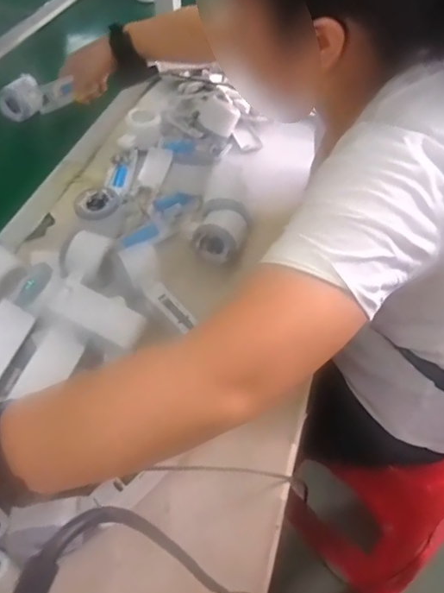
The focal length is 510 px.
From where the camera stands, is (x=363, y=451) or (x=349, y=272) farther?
(x=363, y=451)

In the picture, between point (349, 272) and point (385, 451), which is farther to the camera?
point (385, 451)

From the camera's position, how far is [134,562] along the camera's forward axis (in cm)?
44.1

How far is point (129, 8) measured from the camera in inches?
47.94

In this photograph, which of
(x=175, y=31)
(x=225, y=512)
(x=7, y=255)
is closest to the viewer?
(x=225, y=512)

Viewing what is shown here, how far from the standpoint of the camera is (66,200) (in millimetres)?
719

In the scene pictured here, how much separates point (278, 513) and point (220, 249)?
312 mm

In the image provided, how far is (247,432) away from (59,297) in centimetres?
23.1

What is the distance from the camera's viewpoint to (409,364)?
2.042 ft

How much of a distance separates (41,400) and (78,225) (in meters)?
0.38

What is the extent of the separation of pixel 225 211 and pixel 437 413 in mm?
364

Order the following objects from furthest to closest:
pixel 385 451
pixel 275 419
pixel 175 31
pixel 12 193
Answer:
pixel 12 193, pixel 175 31, pixel 385 451, pixel 275 419

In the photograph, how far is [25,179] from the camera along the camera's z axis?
158.4 centimetres

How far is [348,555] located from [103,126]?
0.88 meters

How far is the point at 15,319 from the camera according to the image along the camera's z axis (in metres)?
0.52

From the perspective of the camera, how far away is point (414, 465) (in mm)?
763

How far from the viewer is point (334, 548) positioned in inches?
37.50

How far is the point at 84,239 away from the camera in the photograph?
61.5 centimetres

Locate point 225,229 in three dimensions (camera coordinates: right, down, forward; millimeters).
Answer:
(4, -81, 606)

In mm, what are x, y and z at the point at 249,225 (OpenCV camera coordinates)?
(37, -94, 663)

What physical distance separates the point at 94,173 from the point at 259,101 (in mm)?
297

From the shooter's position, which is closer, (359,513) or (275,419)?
(275,419)

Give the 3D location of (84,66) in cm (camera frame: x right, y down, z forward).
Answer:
(-22.0, -36.7, 80.1)
